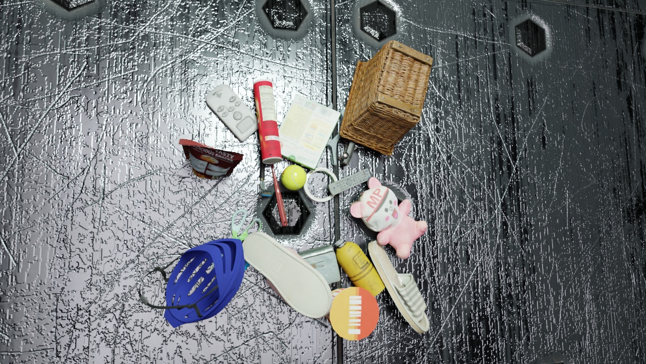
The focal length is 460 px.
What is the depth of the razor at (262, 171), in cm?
120.4
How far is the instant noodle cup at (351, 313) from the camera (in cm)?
116.3
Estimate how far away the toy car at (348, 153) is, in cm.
125.7
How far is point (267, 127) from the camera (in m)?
1.163
